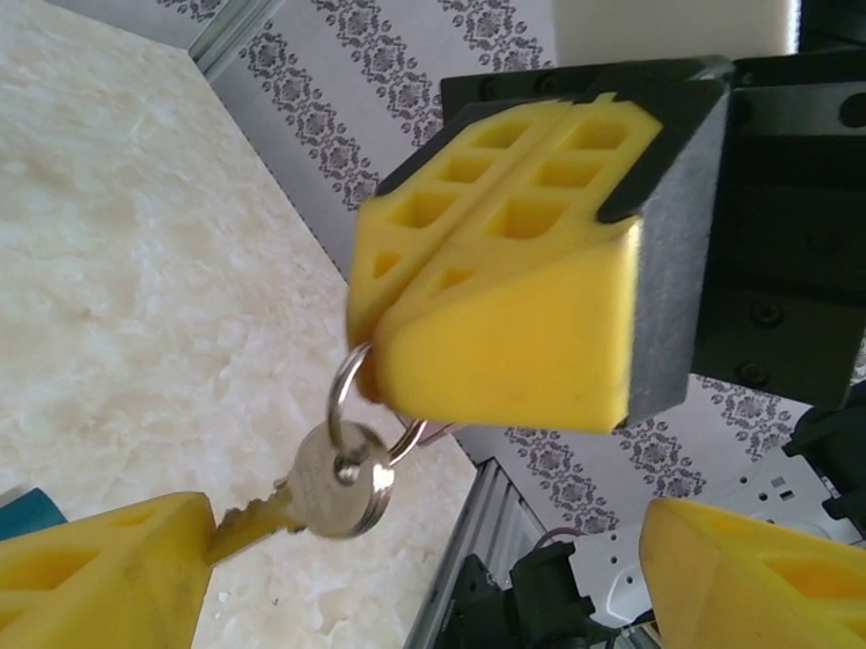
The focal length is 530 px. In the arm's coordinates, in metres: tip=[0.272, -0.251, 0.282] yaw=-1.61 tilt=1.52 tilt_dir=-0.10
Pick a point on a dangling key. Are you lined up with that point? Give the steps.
Dangling key: at (334, 494)
Spot straight below the gripper: (428, 523)
Error right in the picture: about -0.022 m
Error up in the picture: about -0.009 m (as if seen from straight overhead; perspective puts the point's pixel above the landing spot)
Picture right, in the arm's axes = (cos(yaw), sin(yaw)) = (cos(-1.61), sin(-1.61)) = (-0.039, -0.999)
Picture up, in the arm's axes = (-sin(yaw), cos(yaw)) = (0.999, -0.039)
Move = error right * picture right + error up * picture up = -0.022 * (-0.039, -0.999) + (-0.009) * (0.999, -0.039) = (-0.008, 0.022) m
New position = tip + move = (0.272, -0.251) + (-0.008, 0.022) = (0.264, -0.229) m
Distance to move = sqrt((-0.008)^2 + 0.022^2) = 0.023 m
Lined up (within 0.02 m)? 0.023 >= 0.02, so no
